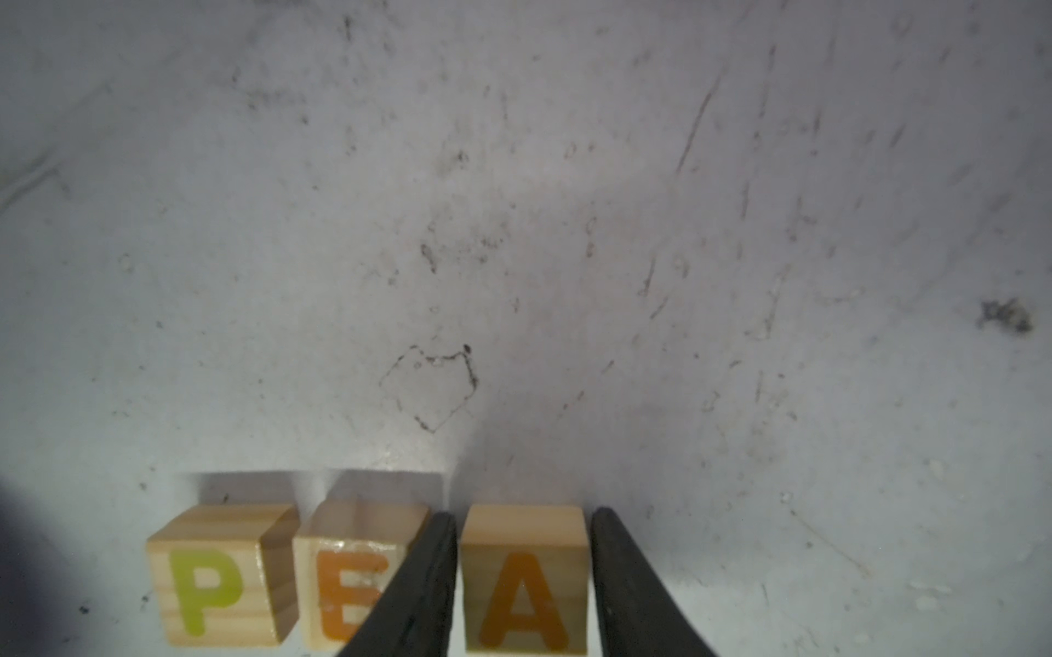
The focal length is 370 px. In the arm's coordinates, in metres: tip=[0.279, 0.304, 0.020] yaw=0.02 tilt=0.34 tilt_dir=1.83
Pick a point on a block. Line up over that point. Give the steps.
Block: at (524, 577)
Where the gripper would land: (521, 533)
Offset right in the image ≈ 0.001 m
Offset up in the image ≈ -0.002 m
Image right, in the arm's axes = (cos(yaw), sin(yaw)) = (cos(0.02), sin(0.02)) = (1.000, 0.020)
Image up, in the arm's axes = (-sin(yaw), cos(yaw)) = (-0.020, 1.000)
Move = offset right × image right + offset up × image up = 0.001 × (1.000, 0.020) + (-0.002) × (-0.020, 1.000) = (0.001, -0.002) m
New position = tip + move = (0.279, 0.304) + (0.001, -0.002) = (0.280, 0.302) m
Distance to move = √(0.001² + (-0.002)²) = 0.002 m
Lined up already (within 0.02 m)? 0.002 < 0.02, so yes
